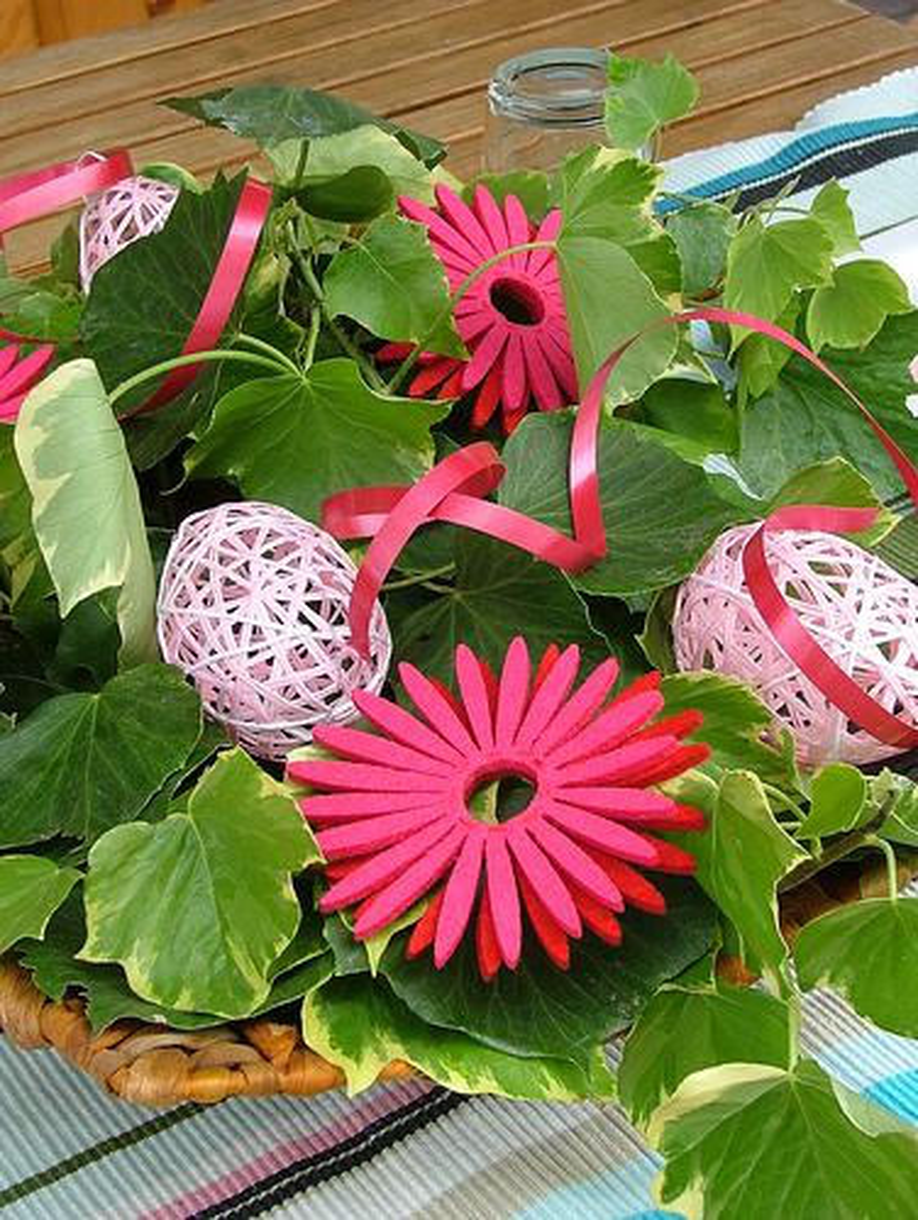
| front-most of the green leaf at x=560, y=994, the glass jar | the green leaf |
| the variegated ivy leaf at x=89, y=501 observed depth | 26.9 inches |
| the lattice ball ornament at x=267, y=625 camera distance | 27.3 inches |
